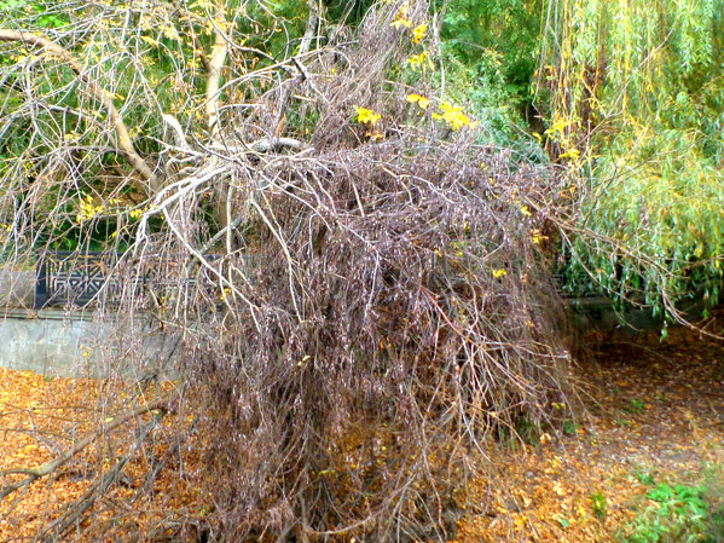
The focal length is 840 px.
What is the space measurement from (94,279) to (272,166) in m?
2.37

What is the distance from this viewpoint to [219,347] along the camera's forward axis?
5.25 metres

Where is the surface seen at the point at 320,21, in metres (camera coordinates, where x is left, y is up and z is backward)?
(0.41, 2.47, -8.15)

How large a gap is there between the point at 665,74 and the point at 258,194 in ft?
12.9

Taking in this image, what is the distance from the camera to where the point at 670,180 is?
6.93 m

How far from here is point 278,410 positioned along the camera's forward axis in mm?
5586

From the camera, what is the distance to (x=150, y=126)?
759cm

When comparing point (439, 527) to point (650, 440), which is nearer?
point (439, 527)

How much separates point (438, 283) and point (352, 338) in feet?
2.26

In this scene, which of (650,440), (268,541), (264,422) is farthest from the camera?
(650,440)

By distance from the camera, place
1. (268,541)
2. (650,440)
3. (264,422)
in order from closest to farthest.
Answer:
(264,422)
(268,541)
(650,440)

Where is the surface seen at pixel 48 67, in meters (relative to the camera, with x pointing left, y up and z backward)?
(2.67, 1.74, -6.90)

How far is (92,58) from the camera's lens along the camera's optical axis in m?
6.56

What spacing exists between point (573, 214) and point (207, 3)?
141 inches

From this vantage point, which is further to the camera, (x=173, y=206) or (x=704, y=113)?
(x=704, y=113)

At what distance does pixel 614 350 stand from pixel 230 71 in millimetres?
5709

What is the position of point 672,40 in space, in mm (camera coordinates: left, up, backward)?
(-2670, 2003, -7419)

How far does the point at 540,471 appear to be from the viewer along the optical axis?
24.1 ft

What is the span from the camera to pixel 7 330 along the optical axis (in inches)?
397

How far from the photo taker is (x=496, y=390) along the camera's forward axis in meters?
5.76

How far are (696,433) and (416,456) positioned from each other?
3.86 metres

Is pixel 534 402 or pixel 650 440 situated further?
pixel 650 440

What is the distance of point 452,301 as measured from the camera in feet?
17.9
